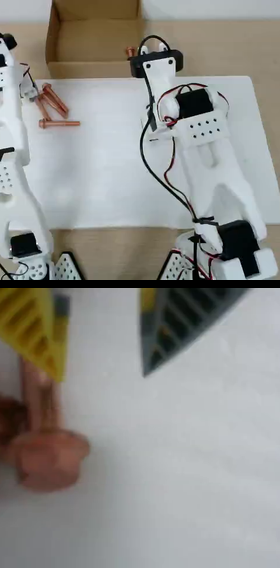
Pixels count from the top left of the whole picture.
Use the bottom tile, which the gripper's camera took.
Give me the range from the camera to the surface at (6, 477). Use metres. 0.173
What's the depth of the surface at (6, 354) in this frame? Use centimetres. 16.6
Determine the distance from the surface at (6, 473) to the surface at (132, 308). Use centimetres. 13.4
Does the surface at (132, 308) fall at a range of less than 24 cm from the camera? yes
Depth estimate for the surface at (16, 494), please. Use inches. 6.8
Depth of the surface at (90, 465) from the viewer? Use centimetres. 17.2
